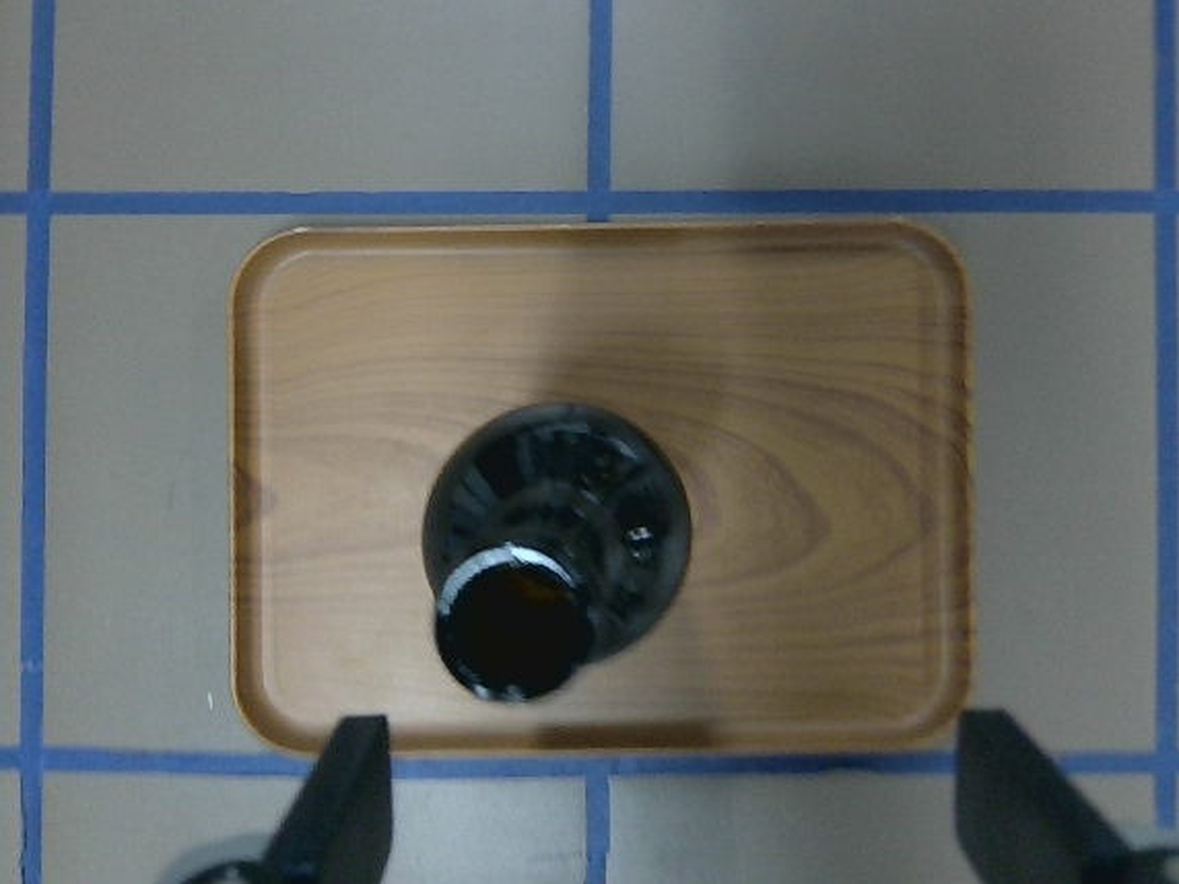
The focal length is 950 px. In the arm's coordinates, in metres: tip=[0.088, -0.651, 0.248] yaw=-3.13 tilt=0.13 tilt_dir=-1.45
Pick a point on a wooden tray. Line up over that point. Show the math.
Wooden tray: at (786, 355)
Spot straight below the gripper: (646, 623)
Error right in the image ≈ 0.066 m
Error up in the image ≈ 0.079 m
Image right, in the arm's axes = (cos(yaw), sin(yaw)) = (cos(-3.13), sin(-3.13)) = (-1.000, -0.012)
Image up, in the arm's axes = (-sin(yaw), cos(yaw)) = (0.012, -1.000)
Move = error right · image right + error up · image up = 0.066 · (-1.000, -0.012) + 0.079 · (0.012, -1.000) = (-0.065, -0.080) m
Target = tip + move = (0.088, -0.651) + (-0.065, -0.080) = (0.023, -0.731) m
Length of the move = √((-0.065)² + (-0.080)²) = 0.103 m
Already lined up (within 0.02 m)? 0.103 ≥ 0.02, so no
